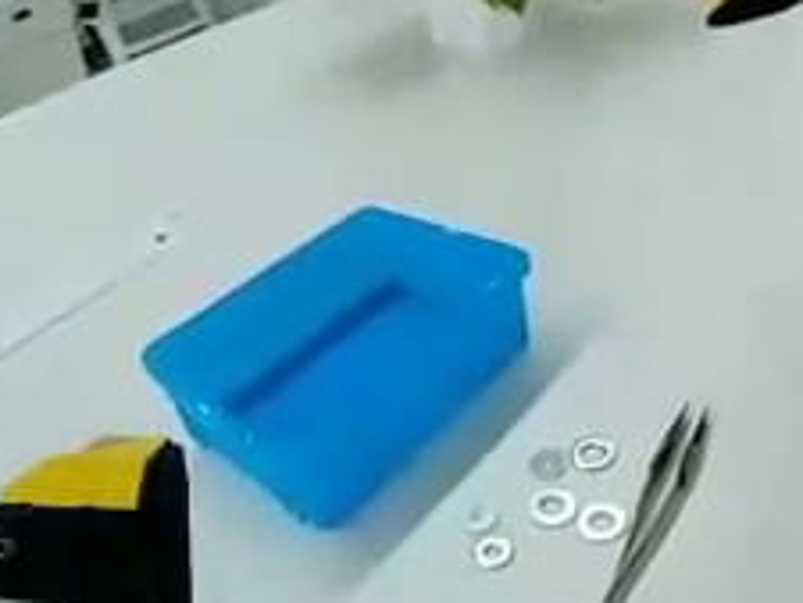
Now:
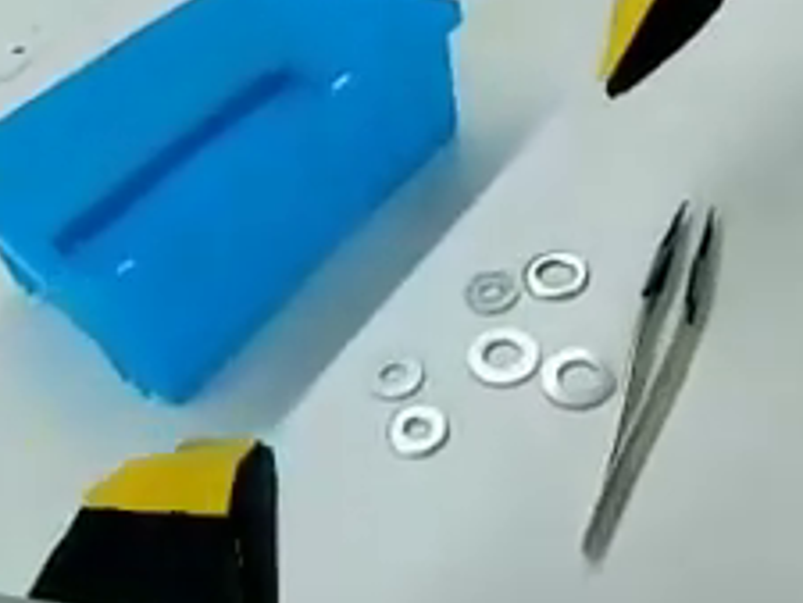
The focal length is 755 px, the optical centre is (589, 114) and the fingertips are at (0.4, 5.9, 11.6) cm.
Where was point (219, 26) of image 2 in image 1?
[345, 255]
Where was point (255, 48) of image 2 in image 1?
[372, 269]
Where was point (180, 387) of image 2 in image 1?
[330, 518]
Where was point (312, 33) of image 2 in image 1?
[417, 264]
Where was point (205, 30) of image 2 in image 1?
[334, 257]
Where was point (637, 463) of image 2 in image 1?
[634, 579]
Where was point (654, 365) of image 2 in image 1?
[652, 517]
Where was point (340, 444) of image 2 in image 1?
[440, 560]
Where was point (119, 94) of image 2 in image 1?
[272, 303]
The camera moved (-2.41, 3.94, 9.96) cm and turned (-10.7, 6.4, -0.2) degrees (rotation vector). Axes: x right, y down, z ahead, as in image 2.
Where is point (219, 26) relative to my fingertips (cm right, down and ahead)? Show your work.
Same point in image 1: (345, 255)
Lens distortion: too large to triangulate
Estimated depth: about 29.2 cm
Right of the camera: about -15.7 cm
Down from the camera: about -3.7 cm
Offset = (right, down, depth) - fingertips = (-15.7, -3.7, 29.2) - (0.4, 5.9, 11.6) = (-16.1, -9.6, 17.6) cm
Would closing now pinch that exact spot? no
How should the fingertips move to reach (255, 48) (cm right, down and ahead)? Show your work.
Same point in image 1: (372, 269)
Lens distortion: too large to triangulate
Estimated depth: about 30.9 cm
Right of the camera: about -14.7 cm
Down from the camera: about -2.9 cm
Offset = (right, down, depth) - fingertips = (-14.7, -2.9, 30.9) - (0.4, 5.9, 11.6) = (-15.1, -8.8, 19.3) cm
Would closing now pinch that exact spot? no
